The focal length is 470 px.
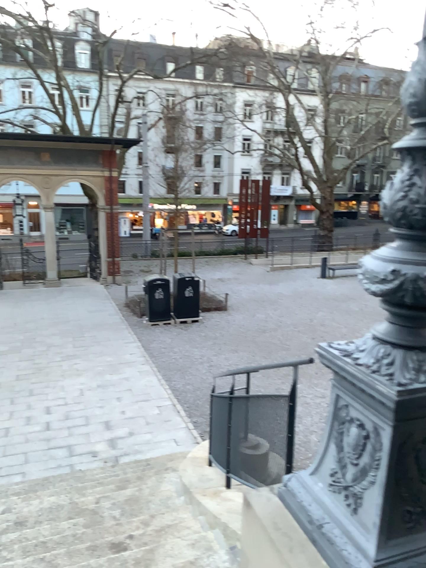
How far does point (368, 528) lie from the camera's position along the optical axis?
1640 millimetres

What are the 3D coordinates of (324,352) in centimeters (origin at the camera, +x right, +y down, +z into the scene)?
(45, 30, 190)

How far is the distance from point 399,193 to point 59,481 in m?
4.71

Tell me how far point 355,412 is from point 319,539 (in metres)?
0.52

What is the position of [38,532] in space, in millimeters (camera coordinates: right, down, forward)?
(-1243, 1816, 3340)

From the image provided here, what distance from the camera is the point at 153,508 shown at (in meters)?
3.67

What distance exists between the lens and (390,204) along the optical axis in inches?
62.6

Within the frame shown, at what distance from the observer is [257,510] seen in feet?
6.82

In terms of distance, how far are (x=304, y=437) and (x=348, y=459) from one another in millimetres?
1120

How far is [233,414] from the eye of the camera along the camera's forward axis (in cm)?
361

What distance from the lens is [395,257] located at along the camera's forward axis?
1.58 meters

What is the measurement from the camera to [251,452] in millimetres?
3188

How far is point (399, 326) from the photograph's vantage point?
1.69 metres

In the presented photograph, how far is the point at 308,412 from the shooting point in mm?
3434

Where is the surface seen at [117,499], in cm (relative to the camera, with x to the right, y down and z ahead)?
(-82, 192, 406)
